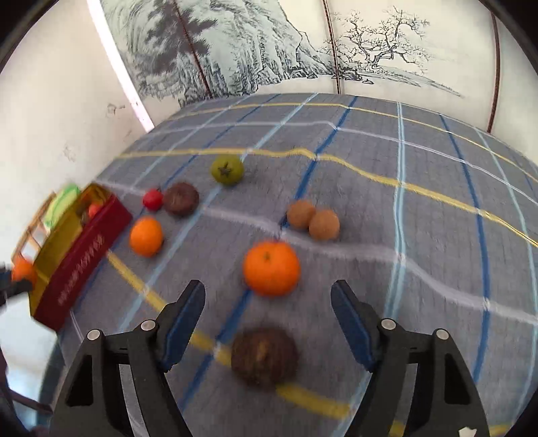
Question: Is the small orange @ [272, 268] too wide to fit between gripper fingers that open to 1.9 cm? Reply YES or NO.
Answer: YES

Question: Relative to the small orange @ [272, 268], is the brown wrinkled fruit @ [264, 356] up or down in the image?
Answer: down

